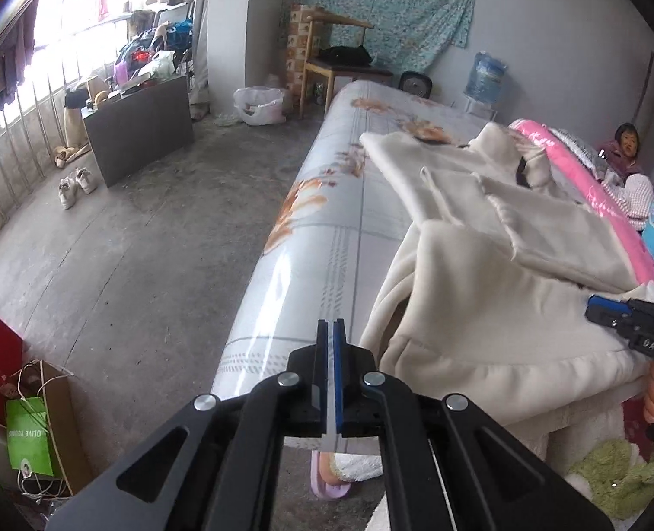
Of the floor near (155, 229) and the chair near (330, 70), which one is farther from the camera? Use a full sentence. Comparing how far the chair near (330, 70) and the floor near (155, 229) are from the camera, the farther is the chair.
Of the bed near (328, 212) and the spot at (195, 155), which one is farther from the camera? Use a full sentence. Comparing how far the spot at (195, 155) and the bed near (328, 212) are from the camera, the farther is the spot at (195, 155).
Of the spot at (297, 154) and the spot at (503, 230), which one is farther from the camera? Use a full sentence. Comparing how far the spot at (503, 230) and the spot at (297, 154) are from the camera, the farther is the spot at (297, 154).
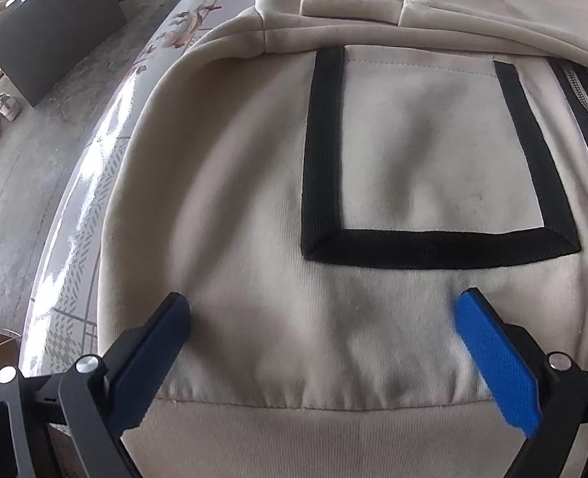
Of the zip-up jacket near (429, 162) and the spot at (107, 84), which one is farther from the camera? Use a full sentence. Comparing how far the spot at (107, 84) and the zip-up jacket near (429, 162) are from the camera, the farther is the spot at (107, 84).
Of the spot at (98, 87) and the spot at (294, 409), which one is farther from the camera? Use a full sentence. Comparing how far the spot at (294, 409) and the spot at (98, 87) are from the camera, the farther is the spot at (98, 87).
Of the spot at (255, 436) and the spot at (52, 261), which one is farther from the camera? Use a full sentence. Comparing how far the spot at (52, 261) and the spot at (255, 436) are from the camera, the farther is the spot at (52, 261).
